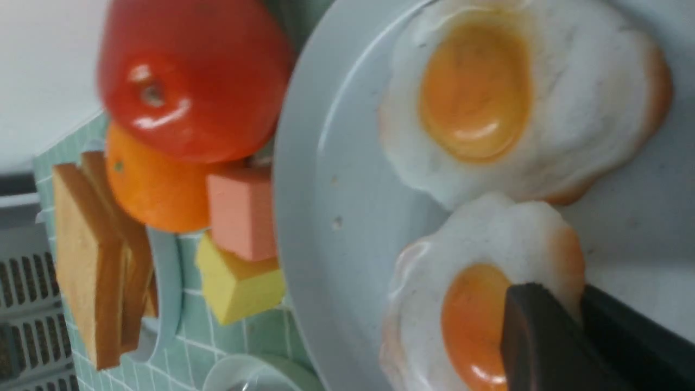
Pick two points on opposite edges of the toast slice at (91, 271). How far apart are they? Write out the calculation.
Physical span ≈ 13.8 cm
Edges: (89, 183), (95, 367)
Span in pixels = √((95 - 89)² + (367 - 183)²) = 184 px
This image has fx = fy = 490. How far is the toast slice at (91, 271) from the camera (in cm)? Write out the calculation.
Depth = focal length × physical span / span in pixels = 490 × 13.8 / 184 = 36.8 cm
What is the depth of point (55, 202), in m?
0.408
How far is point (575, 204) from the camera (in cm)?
14.2
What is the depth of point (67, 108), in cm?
40.7
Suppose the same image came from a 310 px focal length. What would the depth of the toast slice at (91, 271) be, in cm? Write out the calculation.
Depth = focal length × physical span / span in pixels = 310 × 13.8 / 184 = 23.2 cm
